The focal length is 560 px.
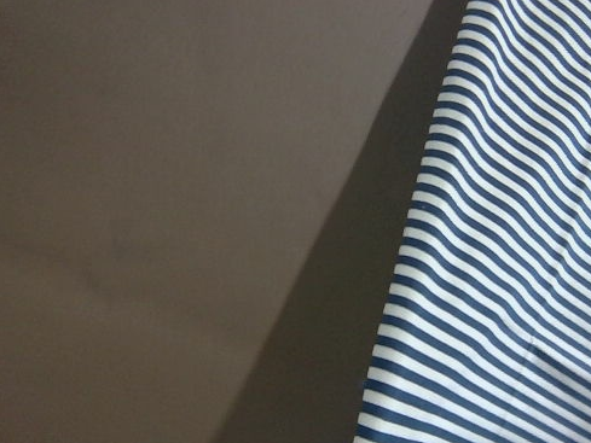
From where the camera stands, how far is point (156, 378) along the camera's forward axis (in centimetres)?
21.3

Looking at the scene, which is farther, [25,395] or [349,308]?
[349,308]

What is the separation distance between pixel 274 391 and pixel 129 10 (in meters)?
0.157

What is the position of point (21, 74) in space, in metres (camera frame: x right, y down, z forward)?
(-0.099, -0.053, 0.204)

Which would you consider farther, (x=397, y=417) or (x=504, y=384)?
(x=504, y=384)

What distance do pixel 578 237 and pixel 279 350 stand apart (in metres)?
0.151

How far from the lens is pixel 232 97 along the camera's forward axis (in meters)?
0.219

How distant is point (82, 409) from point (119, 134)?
10.2 cm

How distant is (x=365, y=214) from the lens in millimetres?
232

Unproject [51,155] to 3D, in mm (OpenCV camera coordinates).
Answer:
(-89, -24, 206)

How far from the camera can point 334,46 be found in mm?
228

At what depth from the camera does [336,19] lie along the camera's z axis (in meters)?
0.228

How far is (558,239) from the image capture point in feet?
0.838

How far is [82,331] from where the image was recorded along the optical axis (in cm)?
20.7

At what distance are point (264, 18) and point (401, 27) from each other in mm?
59

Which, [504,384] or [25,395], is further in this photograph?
[504,384]

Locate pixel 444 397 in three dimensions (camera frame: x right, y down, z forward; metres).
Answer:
(0.056, 0.066, 0.212)

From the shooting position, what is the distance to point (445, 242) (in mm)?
217

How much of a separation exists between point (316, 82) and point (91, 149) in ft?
0.296

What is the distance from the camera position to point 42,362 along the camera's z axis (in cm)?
20.4
